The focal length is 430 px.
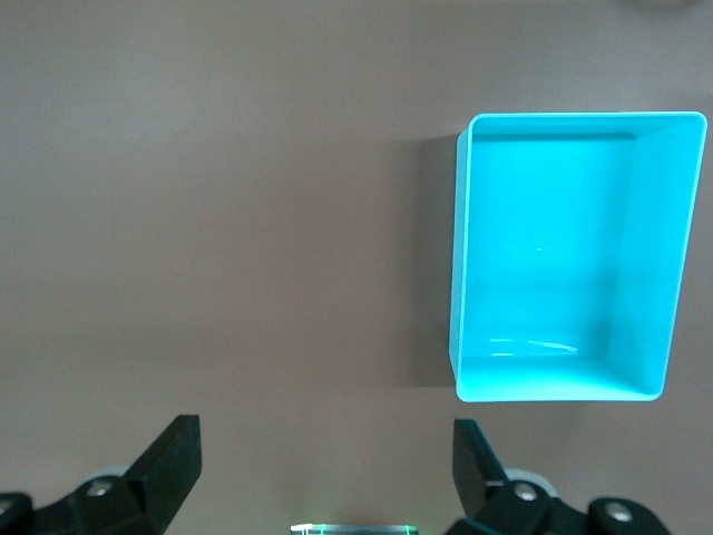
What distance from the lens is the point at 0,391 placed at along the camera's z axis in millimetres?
620

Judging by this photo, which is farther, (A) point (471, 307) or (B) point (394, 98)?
(A) point (471, 307)

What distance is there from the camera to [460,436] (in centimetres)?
13.7

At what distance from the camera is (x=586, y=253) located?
1.849 feet

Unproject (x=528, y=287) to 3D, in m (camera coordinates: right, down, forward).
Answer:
(0.227, 0.024, 0.576)

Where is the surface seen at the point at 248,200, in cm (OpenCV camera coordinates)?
(-14.2, -8.9, 55.4)

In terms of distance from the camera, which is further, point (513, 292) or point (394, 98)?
point (513, 292)

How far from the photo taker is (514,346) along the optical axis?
59.6cm

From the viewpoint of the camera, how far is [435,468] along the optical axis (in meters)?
0.641

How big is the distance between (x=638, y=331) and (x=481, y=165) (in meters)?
0.285

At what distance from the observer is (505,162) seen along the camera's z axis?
53.8 centimetres

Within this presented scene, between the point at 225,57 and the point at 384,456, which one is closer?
the point at 225,57

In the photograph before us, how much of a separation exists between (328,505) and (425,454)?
0.565 feet

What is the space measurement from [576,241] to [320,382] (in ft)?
1.298

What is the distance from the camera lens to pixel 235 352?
0.602 metres

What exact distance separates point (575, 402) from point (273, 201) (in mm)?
507

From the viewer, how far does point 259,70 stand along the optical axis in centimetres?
51.8

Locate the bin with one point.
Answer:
[469, 279]
